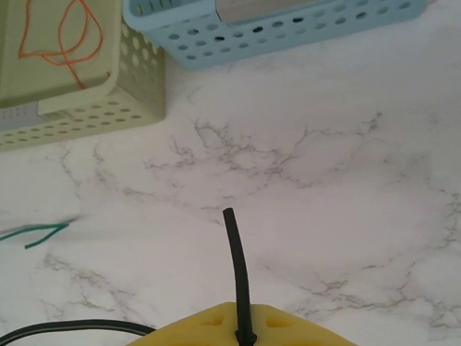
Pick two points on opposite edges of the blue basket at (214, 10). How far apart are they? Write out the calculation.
Real size: about 20.8 cm
Edges: (124, 12), (420, 12)
Size in the image = 420 - 124 = 296 px
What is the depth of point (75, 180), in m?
0.334
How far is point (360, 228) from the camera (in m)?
0.254
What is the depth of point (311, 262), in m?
0.259
